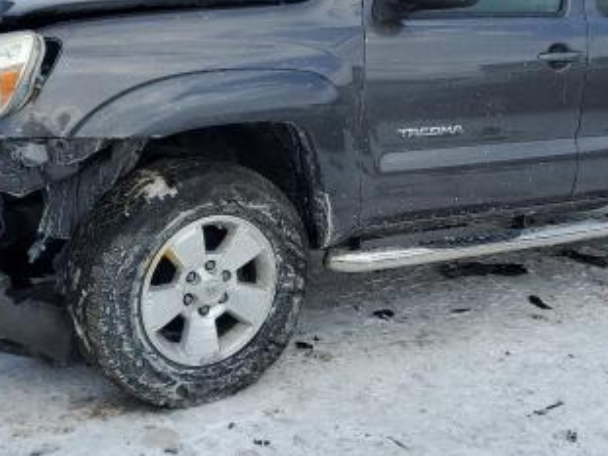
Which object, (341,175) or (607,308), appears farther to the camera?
(607,308)

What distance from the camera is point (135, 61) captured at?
9.63 ft

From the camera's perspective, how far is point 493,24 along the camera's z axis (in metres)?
3.71

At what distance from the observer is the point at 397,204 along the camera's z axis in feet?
11.8

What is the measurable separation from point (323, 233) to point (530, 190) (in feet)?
3.23

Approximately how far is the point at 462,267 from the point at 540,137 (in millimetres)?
1163

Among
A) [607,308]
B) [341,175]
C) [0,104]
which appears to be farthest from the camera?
[607,308]

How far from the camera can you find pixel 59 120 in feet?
9.35

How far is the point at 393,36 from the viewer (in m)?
3.43

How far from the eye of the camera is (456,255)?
12.4 ft

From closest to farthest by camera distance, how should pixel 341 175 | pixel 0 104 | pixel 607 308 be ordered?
1. pixel 0 104
2. pixel 341 175
3. pixel 607 308

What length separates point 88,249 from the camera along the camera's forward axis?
3.05 meters

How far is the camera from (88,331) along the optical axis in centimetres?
307

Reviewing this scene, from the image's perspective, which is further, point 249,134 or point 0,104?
point 249,134

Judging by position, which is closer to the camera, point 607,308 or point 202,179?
point 202,179

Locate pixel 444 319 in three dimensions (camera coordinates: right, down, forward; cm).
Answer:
(60, 39, 420)

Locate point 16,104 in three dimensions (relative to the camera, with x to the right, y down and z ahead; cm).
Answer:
(-83, -36, 284)

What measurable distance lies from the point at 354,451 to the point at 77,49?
1.48 metres

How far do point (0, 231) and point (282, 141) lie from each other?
38.6 inches

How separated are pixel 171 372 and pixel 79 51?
1.07 meters

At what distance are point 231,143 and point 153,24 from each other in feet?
2.14

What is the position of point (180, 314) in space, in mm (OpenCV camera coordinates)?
(-404, 282, 3227)

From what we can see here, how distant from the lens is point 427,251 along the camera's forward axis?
371 centimetres
